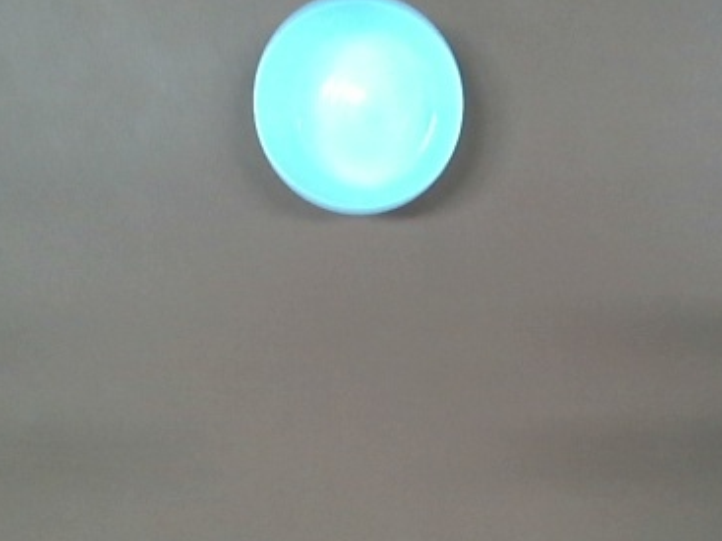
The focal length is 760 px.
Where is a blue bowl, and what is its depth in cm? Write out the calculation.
Location: (357, 81)
Edges: (254, 103), (461, 103)
Size in the image = 461 - 254 = 207 px
Real size ≈ 11.8 cm
Depth = focal length · real size / size in the image = 760 · 11.8 / 207 = 43.3 cm
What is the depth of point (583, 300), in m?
0.49
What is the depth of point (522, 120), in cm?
46.8
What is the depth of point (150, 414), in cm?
51.8
